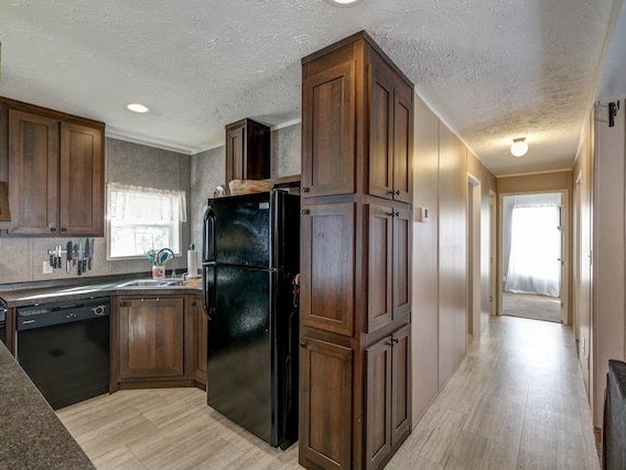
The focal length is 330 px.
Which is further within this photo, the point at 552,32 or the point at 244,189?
the point at 244,189

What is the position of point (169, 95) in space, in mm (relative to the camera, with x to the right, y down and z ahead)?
(-1100, -1063, 2484)

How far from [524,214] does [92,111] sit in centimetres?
828

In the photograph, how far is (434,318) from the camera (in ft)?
9.39

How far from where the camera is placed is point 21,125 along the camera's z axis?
2.53m

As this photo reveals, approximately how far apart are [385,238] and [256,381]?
4.24 feet

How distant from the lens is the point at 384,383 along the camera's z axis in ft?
6.53

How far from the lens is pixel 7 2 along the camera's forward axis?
1457 mm

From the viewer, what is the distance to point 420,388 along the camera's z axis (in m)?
2.57

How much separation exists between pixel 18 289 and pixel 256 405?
7.54 ft

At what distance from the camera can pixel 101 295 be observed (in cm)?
275

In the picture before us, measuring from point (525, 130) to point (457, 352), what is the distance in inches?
91.4

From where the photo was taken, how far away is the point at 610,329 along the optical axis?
7.93 feet

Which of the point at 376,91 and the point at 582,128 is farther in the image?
the point at 582,128

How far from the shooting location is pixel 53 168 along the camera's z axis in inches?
107

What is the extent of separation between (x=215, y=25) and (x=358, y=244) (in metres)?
1.33

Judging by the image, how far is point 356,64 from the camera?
5.82 ft

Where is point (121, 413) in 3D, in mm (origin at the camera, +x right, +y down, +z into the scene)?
(-1494, 1389, 2523)

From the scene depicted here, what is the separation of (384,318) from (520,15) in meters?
1.66

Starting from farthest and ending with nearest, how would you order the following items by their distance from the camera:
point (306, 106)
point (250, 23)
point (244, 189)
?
1. point (244, 189)
2. point (306, 106)
3. point (250, 23)

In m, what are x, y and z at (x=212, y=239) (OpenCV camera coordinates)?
(-0.79, 0.04, 2.55)

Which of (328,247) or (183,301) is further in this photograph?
(183,301)

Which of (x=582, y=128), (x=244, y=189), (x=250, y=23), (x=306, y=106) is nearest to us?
(x=250, y=23)
